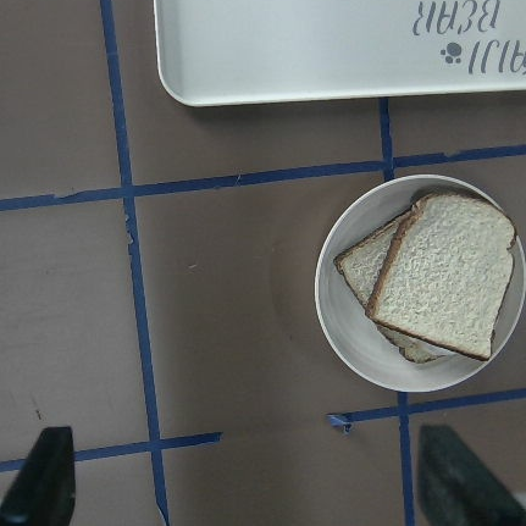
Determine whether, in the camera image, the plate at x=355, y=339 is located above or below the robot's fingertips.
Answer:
The plate at x=355, y=339 appears above the robot's fingertips in the camera image.
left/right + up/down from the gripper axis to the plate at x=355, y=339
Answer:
The gripper should go 13.3 cm to the right and 8.0 cm down.
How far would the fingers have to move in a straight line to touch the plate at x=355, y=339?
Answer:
39.6 cm, roughly.
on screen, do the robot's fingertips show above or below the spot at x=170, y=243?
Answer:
In the picture, the robot's fingertips are below the spot at x=170, y=243.
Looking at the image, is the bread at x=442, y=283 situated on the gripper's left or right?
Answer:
From what I can see, right.
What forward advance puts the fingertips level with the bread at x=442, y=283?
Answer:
The bread at x=442, y=283: 34.6 cm.
